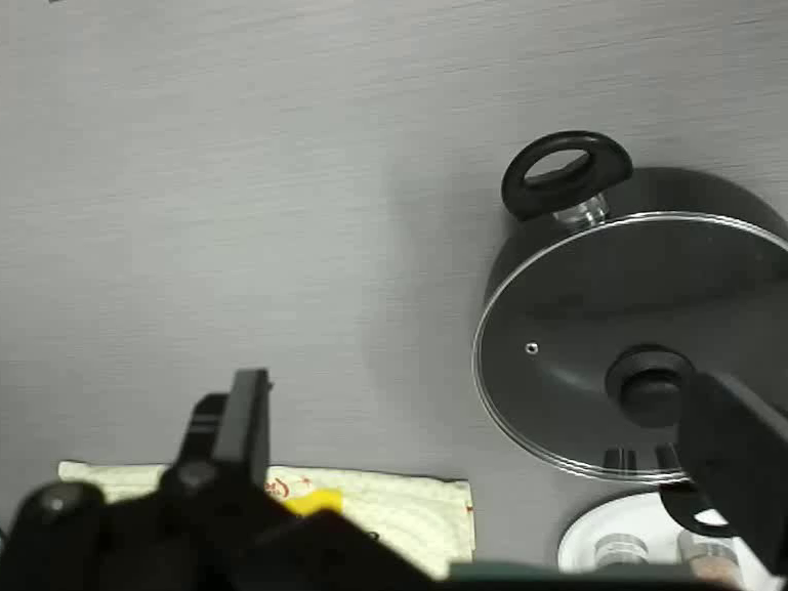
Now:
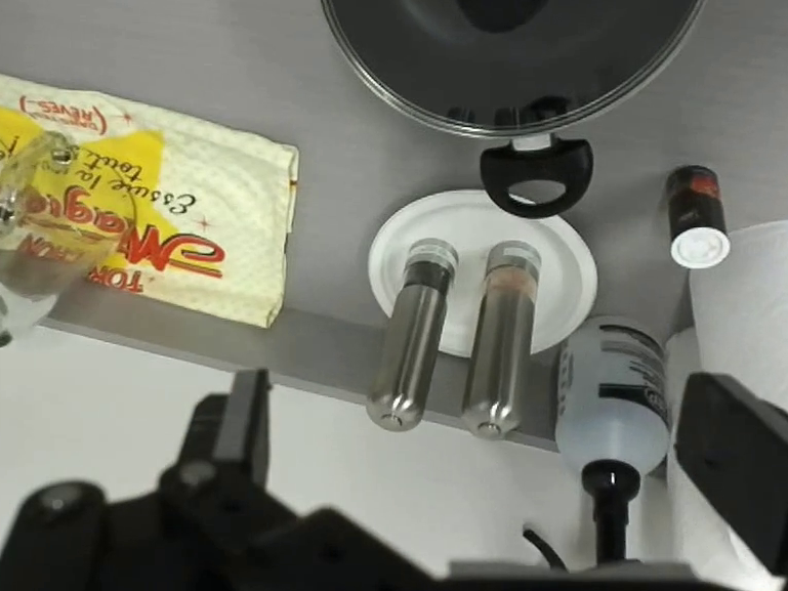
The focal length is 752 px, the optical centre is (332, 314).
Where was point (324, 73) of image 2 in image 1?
[480, 421]
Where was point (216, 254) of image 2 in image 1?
hidden
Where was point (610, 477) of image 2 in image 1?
out of view
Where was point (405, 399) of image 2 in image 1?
out of view
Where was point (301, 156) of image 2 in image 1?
[473, 487]
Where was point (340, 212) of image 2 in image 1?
[518, 525]
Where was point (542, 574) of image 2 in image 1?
on the gripper
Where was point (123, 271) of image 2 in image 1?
out of view
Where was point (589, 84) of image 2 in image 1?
hidden
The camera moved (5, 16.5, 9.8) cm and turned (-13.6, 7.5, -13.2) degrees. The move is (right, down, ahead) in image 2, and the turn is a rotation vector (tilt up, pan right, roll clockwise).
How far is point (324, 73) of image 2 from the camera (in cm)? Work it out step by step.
Match in image 1: (480, 421)
Lens distortion: small
Without the rotation = (480, 421) rotated by (13.6, -7.5, 13.2) degrees = (372, 262)
Disparity in y = 262 − 73 = 189 px
Pixels from centre = 262 − 314 = -52 px
Depth = (focal length × move down − pixels from centre × move ahead) / disparity = (752 × 16.5 − (-52) × 9.8) / 189 = (12408 − (-509.6)) / 189 = 12917.6 / 189 = 68.3 cm
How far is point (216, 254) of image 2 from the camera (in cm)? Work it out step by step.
Match in image 1: hidden, so can't triangulate
Depth ≈ 86.1 cm
